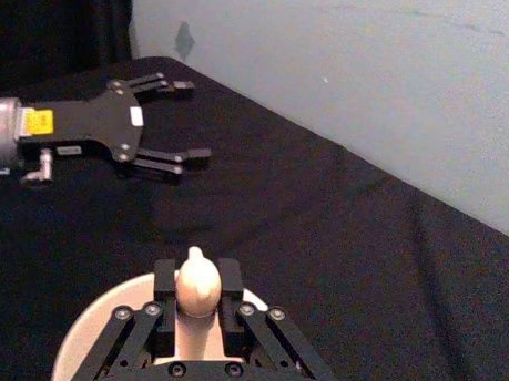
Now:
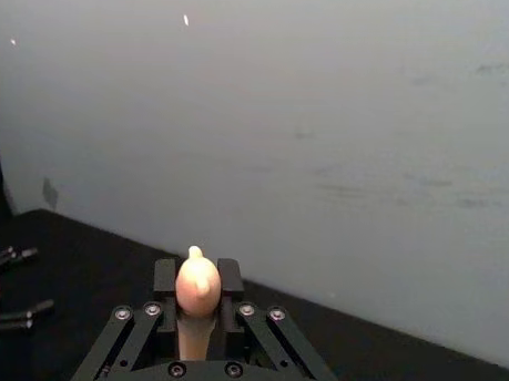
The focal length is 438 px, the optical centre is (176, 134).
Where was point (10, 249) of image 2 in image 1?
[160, 76]
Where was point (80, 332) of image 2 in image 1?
[209, 199]
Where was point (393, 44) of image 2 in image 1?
out of view
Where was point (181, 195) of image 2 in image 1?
[374, 72]
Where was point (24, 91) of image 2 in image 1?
out of view
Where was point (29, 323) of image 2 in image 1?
[177, 169]
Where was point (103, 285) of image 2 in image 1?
[239, 154]
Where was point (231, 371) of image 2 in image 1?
on the gripper
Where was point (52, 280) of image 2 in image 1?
[178, 134]
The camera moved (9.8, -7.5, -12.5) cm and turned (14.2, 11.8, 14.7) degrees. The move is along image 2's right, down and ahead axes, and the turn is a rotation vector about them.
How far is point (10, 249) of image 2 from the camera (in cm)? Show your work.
In image 1: (160, 76)
Lens distortion: small
Without the rotation = (160, 76) rotated by (-14.2, -11.8, -14.7) degrees = (68, 202)
Parallax in x = 68 − 10 = 58 px
Pixels from centre = 68 − 176 = -108 px
Depth = (focal length × move right − pixels from centre × move ahead) / parallax = (438 × 9.8 − (-108) × (-12.5)) / 58 = (4292.4 − 1350) / 58 = 2942.4 / 58 = 50.7 cm
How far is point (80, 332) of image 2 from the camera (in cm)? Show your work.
In image 1: (209, 199)
Lens distortion: small
Without the rotation = (209, 199) rotated by (-14.2, -11.8, -14.7) degrees = (149, 316)
Parallax in x = 149 − 80 = 69 px
Pixels from centre = 149 − 176 = -27 px
Depth = (focal length × move right − pixels from centre × move ahead) / parallax = (438 × 9.8 − (-27) × (-12.5)) / 69 = (4292.4 − 337.5) / 69 = 3954.9 / 69 = 57.3 cm
